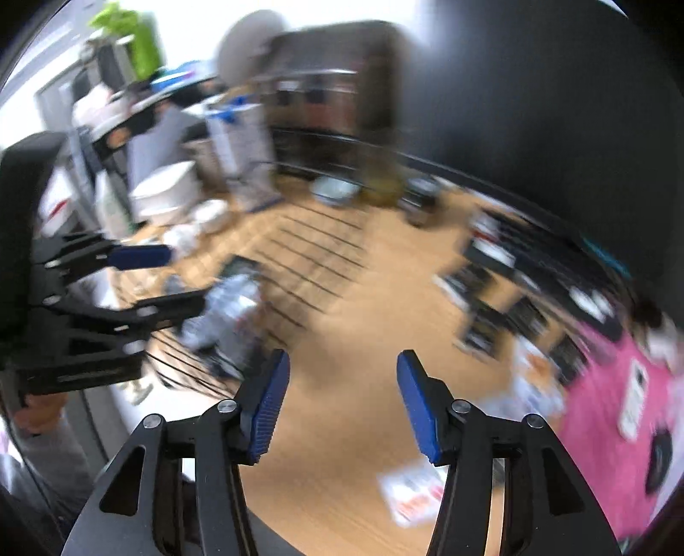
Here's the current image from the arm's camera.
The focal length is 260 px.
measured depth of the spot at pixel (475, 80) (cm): 18.3
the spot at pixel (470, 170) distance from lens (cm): 24.7
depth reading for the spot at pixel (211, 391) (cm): 26.6
